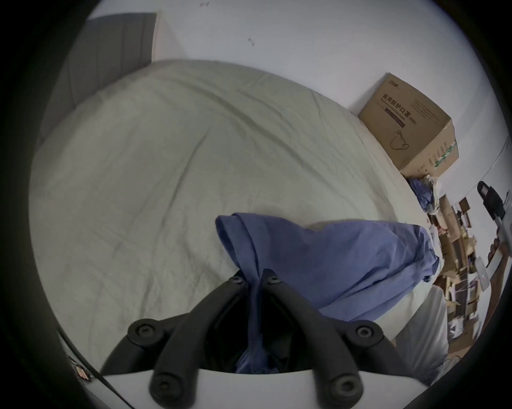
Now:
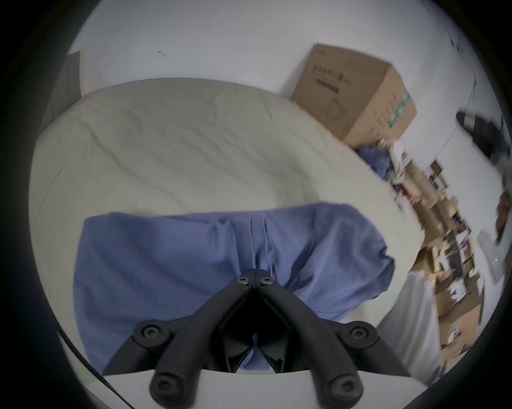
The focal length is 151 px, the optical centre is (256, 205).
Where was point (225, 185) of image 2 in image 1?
[370, 205]
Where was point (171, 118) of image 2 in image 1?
[310, 128]
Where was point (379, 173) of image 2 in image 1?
[422, 204]
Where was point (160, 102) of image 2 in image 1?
[283, 103]
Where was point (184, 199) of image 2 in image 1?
[359, 212]
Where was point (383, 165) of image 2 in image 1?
[426, 198]
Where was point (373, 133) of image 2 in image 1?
[423, 169]
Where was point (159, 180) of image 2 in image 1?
[342, 193]
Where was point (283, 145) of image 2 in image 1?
[379, 175]
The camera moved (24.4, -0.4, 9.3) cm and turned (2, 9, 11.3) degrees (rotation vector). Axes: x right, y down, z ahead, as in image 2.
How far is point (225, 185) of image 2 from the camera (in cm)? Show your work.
Same point in image 1: (370, 205)
Lens distortion: too large to triangulate
Depth by eye ≈ 21.3 cm
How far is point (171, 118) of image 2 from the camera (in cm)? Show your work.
Same point in image 1: (310, 128)
Lens distortion: too large to triangulate
Depth by eye ≈ 28.0 cm
